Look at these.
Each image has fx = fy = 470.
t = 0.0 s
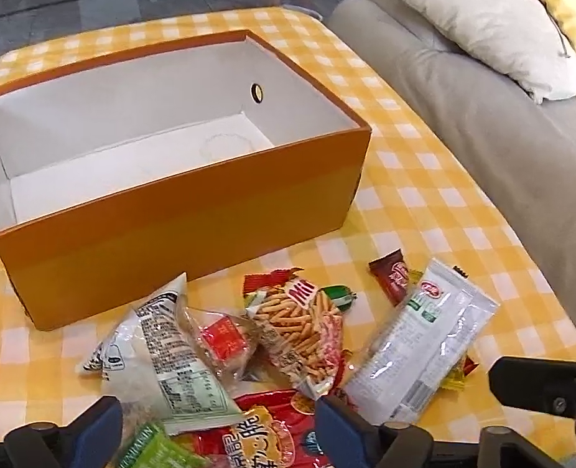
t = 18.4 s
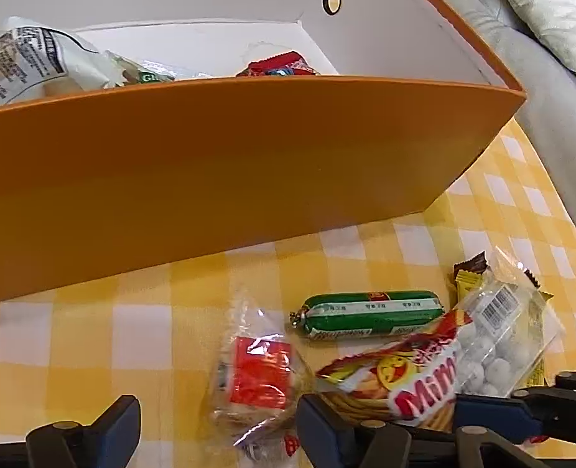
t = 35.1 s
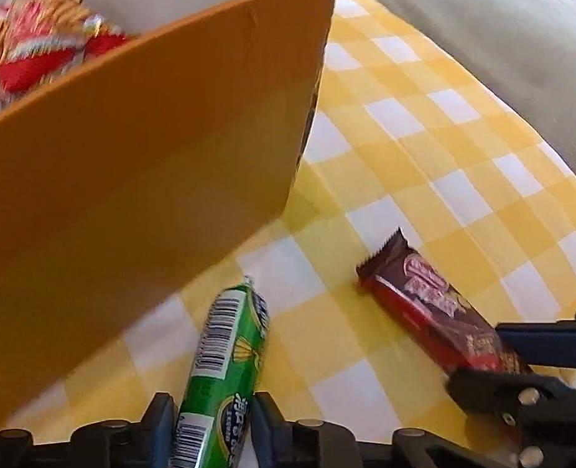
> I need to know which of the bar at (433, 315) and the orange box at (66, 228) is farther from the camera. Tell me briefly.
Looks like the bar.
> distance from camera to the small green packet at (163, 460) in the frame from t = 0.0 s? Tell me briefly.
Around 23.6 centimeters.
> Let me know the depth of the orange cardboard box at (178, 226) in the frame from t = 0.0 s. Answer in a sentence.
The depth is 32.6 centimeters.
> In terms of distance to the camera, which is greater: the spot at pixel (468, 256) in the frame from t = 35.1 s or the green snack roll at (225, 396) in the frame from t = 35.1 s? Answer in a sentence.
The spot at pixel (468, 256) in the frame from t = 35.1 s lies farther out.
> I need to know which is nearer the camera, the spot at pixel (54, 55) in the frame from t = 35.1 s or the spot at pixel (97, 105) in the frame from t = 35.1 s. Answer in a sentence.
It's the spot at pixel (97, 105) in the frame from t = 35.1 s.
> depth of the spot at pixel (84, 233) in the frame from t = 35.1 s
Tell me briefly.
About 11.2 centimeters from the camera.
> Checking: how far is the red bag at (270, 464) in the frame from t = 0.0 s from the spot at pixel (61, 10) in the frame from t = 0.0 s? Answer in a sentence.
It comes to 226.1 centimeters.
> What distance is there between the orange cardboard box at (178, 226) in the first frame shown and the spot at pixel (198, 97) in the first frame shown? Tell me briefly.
Around 23.3 centimeters, point to point.
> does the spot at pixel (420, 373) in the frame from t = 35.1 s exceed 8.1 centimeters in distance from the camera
yes
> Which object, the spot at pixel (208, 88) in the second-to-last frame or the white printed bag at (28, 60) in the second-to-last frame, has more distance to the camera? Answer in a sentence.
The white printed bag at (28, 60) in the second-to-last frame is further.
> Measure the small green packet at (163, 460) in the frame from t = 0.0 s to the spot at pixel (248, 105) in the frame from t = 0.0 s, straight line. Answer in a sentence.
They're about 41.2 centimeters apart.
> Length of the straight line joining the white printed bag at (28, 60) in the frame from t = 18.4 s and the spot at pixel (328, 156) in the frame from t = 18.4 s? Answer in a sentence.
That's roughly 14.4 centimeters.
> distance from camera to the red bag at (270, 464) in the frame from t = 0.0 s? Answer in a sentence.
The red bag at (270, 464) in the frame from t = 0.0 s sits about 26.5 centimeters away.
